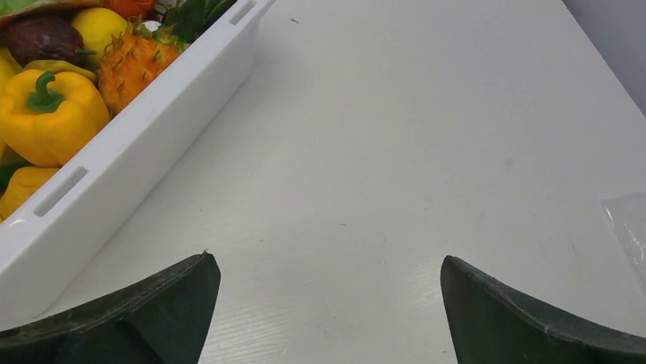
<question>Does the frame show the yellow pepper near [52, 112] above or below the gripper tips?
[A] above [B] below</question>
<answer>A</answer>
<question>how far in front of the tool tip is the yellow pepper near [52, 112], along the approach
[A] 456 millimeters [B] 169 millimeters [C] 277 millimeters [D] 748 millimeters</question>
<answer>B</answer>
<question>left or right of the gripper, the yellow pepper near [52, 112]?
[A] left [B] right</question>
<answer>A</answer>
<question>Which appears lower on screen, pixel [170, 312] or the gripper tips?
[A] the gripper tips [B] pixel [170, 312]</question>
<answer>B</answer>
